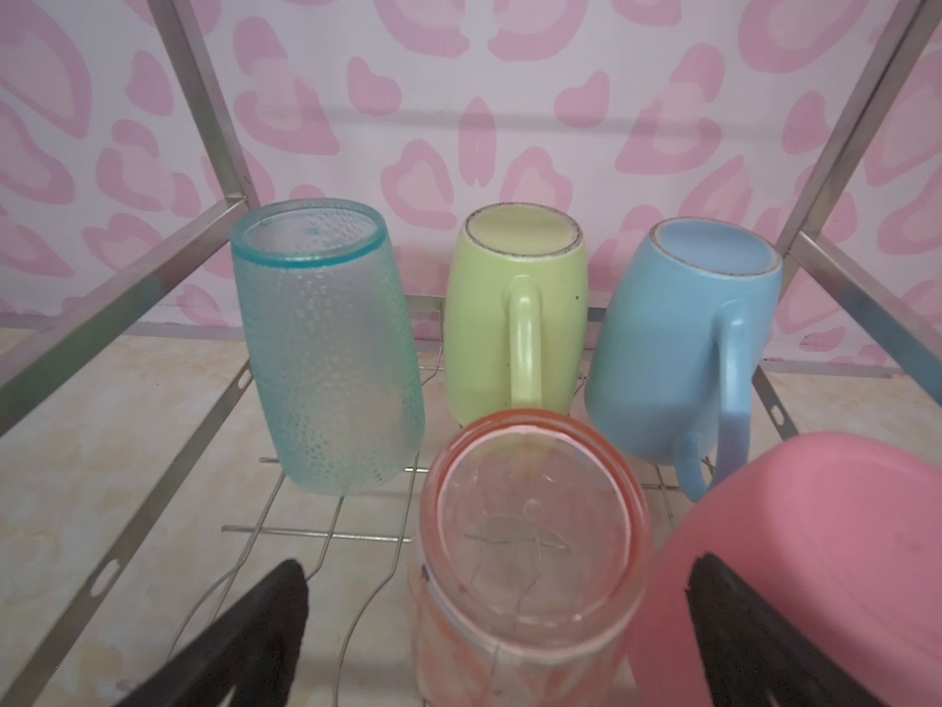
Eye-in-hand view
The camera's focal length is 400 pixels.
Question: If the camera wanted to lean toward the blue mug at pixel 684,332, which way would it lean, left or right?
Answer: right

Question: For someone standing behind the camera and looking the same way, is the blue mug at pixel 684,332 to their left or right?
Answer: right

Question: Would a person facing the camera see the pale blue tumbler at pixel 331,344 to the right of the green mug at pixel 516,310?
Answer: yes

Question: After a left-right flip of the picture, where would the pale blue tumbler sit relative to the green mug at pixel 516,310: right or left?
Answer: right

